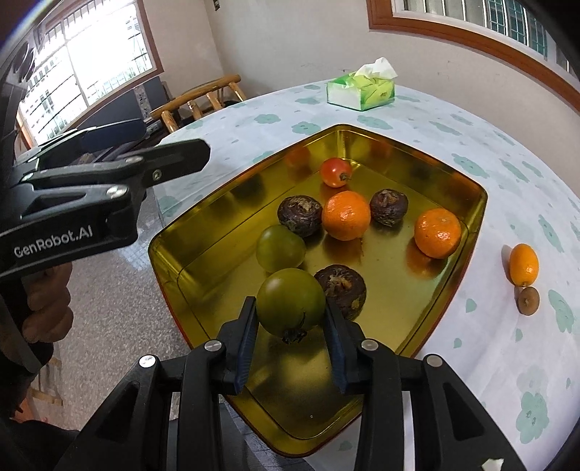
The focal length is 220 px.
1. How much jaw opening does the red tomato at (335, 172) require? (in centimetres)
3.2 centimetres
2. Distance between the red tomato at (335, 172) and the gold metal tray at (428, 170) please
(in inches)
3.6 inches
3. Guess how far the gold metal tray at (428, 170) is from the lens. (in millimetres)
173 millimetres
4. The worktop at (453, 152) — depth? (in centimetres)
24.9 centimetres
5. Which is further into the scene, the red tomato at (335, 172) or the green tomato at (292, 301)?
the red tomato
